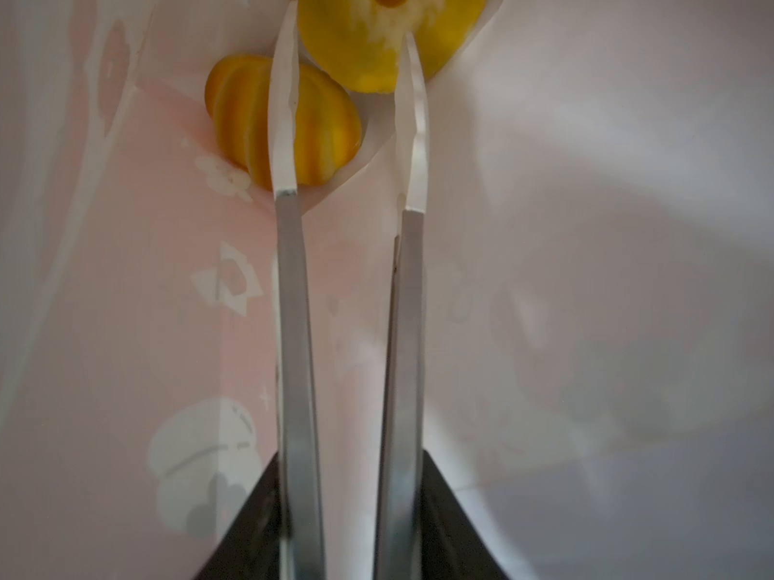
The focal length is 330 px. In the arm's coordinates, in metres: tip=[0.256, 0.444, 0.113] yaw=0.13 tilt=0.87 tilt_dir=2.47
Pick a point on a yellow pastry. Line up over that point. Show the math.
Yellow pastry: at (326, 123)
Where the gripper would land: (462, 402)
Offset right in the image ≈ -0.055 m
Offset up in the image ≈ 0.142 m
Image right, in the arm's axes = (cos(yaw), sin(yaw)) = (cos(0.13), sin(0.13)) = (0.992, 0.130)
Image up, in the arm's axes = (-sin(yaw), cos(yaw)) = (-0.130, 0.992)
Move = offset right × image right + offset up × image up = -0.055 × (0.992, 0.130) + 0.142 × (-0.130, 0.992) = (-0.073, 0.134) m
Goal = tip + move = (0.256, 0.444) + (-0.073, 0.134) = (0.183, 0.578) m
Length of the move = √((-0.073)² + 0.134²) = 0.153 m
Lined up before the move (within 0.02 m)? 0.153 ≥ 0.02, so no
